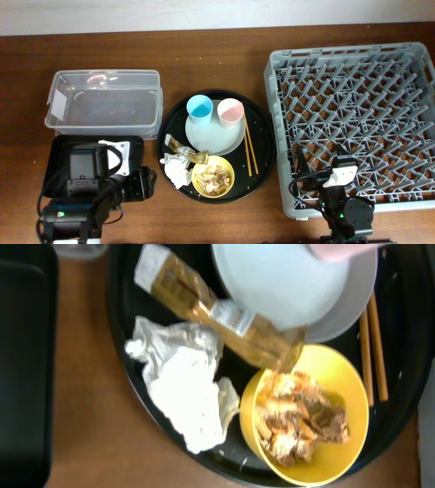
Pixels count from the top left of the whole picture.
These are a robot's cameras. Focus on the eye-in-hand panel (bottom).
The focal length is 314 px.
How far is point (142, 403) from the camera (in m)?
0.256
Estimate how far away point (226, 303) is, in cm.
23.6
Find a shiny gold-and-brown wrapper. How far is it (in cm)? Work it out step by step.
Location: (201, 306)
Edge pixels: (141, 267), (297, 358)
Apparent size = √((297 − 141)² + (358 − 267)²) = 181 px
Real size ≈ 14.3 cm
Distance from the camera = focal length × real size / apparent size = 314 × 14.3 / 181 = 24.8 cm
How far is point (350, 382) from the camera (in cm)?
28.6
